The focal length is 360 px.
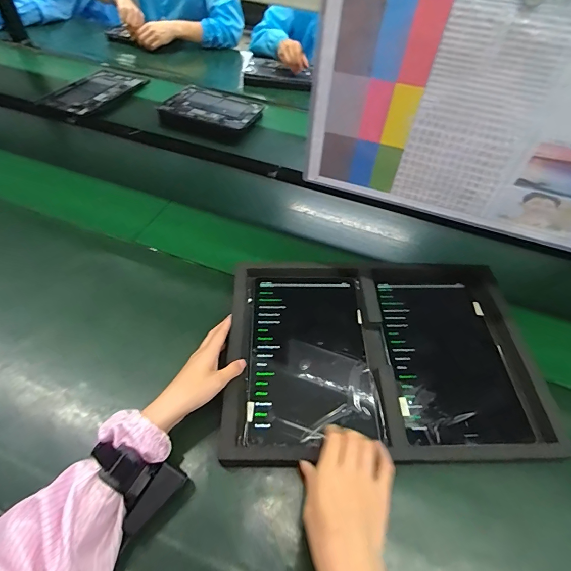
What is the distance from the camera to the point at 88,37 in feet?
4.261

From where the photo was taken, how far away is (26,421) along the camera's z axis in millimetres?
492

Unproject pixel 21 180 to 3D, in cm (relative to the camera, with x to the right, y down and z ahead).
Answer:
(-57.5, -23.1, 76.7)

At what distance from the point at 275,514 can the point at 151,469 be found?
0.499ft

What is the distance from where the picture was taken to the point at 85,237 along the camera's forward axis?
26.73 inches

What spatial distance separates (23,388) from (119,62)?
1.152m

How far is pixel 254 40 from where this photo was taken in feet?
4.103

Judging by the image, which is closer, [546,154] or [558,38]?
[558,38]

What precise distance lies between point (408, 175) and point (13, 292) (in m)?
0.645

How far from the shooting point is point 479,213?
378mm

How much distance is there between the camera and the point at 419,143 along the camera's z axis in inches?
13.52

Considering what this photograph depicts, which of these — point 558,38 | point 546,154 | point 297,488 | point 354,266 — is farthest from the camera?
point 354,266

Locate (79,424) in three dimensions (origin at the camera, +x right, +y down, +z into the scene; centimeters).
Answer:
(-27.3, 18.2, 49.7)

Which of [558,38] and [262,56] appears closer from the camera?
[558,38]

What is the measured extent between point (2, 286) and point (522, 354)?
33.16 inches

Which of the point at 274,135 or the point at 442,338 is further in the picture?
the point at 274,135

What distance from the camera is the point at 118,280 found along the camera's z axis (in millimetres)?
617

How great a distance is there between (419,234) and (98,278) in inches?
24.63

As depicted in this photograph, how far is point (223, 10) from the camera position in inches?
50.14

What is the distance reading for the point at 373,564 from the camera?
335mm

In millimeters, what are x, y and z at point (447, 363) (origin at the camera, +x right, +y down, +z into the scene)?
(237, 111, 538)

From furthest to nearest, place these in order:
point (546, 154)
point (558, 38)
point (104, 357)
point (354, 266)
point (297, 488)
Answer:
point (354, 266), point (104, 357), point (297, 488), point (546, 154), point (558, 38)

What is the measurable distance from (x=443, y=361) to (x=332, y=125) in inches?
14.84
